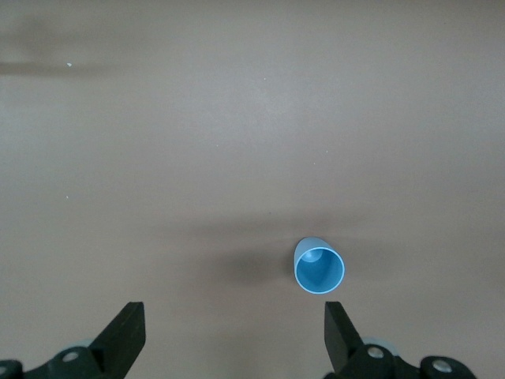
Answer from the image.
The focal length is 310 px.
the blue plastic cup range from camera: 0.56 m.
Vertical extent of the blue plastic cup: 0.09 m.
